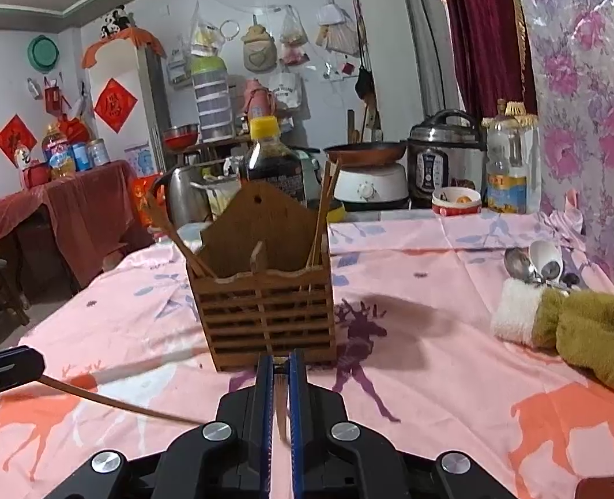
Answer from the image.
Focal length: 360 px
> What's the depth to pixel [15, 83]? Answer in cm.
Somewhere near 190.5 cm.
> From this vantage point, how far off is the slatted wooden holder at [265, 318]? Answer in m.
It's roughly 0.360 m from the lens.
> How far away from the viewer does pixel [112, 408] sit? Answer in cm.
Its depth is about 32.4 cm.
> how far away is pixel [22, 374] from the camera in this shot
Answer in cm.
Estimated at 13.7 cm.
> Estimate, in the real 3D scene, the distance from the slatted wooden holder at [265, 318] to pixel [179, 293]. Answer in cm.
28.0 cm
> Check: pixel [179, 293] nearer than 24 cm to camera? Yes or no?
no
